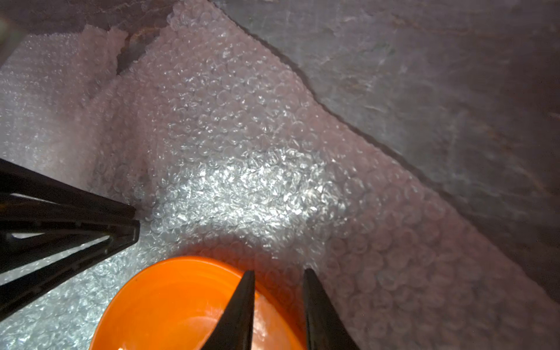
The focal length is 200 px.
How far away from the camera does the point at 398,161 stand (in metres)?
0.104

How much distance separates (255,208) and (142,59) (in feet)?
0.526

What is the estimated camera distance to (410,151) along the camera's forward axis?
0.339 feet

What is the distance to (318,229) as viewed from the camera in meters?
0.112

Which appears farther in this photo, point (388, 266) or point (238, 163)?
point (238, 163)

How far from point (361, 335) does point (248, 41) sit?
18.2cm

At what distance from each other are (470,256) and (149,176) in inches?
7.91

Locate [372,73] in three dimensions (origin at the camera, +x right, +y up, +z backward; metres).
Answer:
(0.056, 0.053, -0.114)

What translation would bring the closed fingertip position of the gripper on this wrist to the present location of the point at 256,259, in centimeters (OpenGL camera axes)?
(-1.3, 0.1, -2.4)

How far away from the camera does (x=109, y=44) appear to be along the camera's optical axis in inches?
7.33

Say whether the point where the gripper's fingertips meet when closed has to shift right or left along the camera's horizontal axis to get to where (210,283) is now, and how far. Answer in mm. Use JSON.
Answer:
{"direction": "left", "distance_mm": 38}

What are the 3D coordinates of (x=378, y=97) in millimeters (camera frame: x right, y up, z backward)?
(58, 39, -111)

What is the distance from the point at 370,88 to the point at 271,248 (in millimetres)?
105

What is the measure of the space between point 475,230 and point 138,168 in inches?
8.50

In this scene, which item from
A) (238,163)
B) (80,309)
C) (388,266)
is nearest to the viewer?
(388,266)

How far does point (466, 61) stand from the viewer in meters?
0.101

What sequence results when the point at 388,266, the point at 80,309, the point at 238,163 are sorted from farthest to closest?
1. the point at 80,309
2. the point at 238,163
3. the point at 388,266

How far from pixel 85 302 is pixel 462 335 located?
0.244m

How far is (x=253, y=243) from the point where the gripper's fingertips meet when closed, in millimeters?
31

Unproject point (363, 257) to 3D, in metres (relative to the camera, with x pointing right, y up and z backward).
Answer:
(0.046, -0.043, -0.104)

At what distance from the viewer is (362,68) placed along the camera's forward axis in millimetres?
116

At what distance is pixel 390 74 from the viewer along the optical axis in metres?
0.111

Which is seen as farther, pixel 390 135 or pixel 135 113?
pixel 135 113

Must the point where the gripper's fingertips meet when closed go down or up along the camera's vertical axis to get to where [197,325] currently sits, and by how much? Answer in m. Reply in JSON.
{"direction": "down", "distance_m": 0.038}

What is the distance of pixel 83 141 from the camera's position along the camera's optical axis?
7.00 inches

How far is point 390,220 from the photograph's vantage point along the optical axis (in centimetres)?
10.2

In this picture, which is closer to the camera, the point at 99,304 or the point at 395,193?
the point at 395,193
